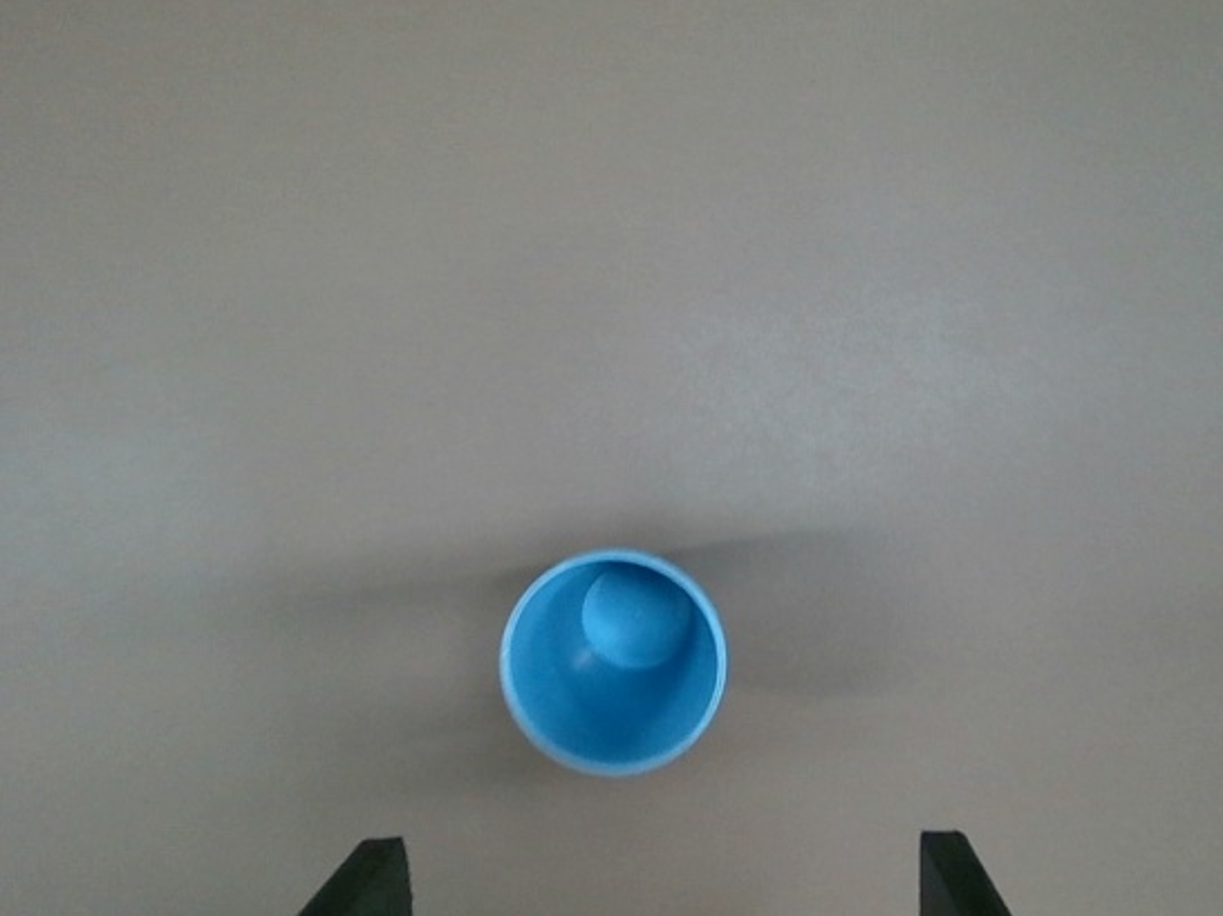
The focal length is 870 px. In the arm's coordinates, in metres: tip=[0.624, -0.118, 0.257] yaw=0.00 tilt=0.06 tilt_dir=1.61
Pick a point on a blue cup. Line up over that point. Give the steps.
Blue cup: at (614, 643)
Going straight down, the gripper lands at: (695, 634)
Error right in the picture ≈ -0.041 m
Error up in the picture ≈ -0.010 m
Picture right, in the arm's axes = (cos(yaw), sin(yaw)) = (cos(0.00), sin(0.00)) = (1.000, 0.000)
Picture up, in the arm's axes = (-sin(yaw), cos(yaw)) = (0.000, 1.000)
Move = error right * picture right + error up * picture up = -0.041 * (1.000, 0.000) + (-0.010) * (0.000, 1.000) = (-0.041, -0.010) m
New position = tip + move = (0.624, -0.118) + (-0.041, -0.010) = (0.583, -0.128) m
Length of the move = sqrt((-0.041)^2 + (-0.010)^2) = 0.042 m
Lined up before moving (within 0.02 m)? 0.042 >= 0.02, so no
